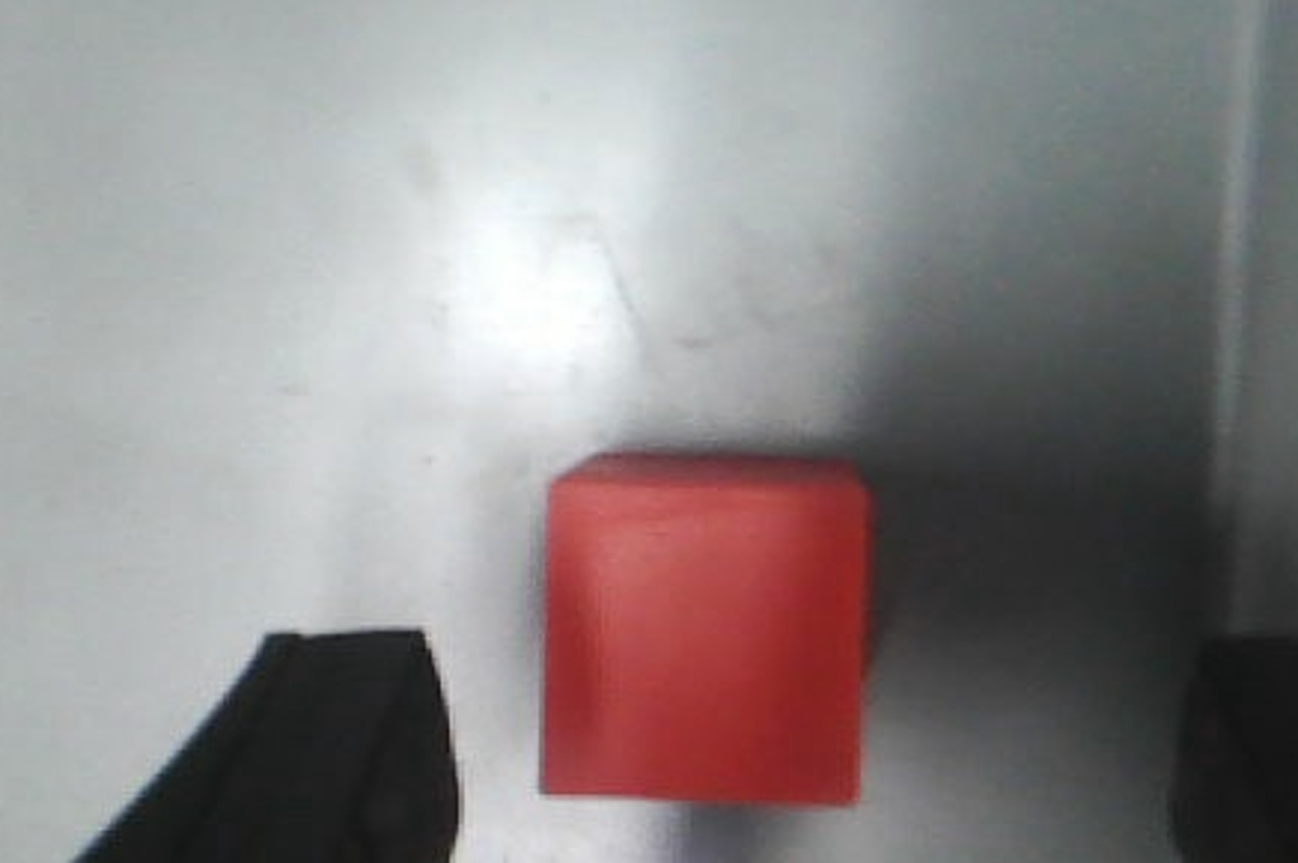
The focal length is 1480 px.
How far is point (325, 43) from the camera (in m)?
0.192
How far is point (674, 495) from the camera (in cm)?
16.3
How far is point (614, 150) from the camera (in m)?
0.192
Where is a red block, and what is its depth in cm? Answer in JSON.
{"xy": [707, 602], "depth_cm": 16.2}
